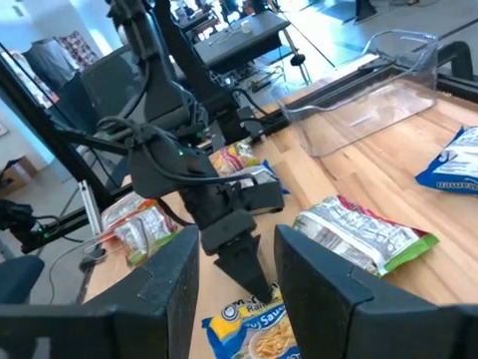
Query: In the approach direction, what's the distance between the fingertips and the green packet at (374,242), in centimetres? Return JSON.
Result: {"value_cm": 20.5}
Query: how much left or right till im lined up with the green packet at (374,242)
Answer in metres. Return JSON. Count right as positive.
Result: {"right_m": 0.168}
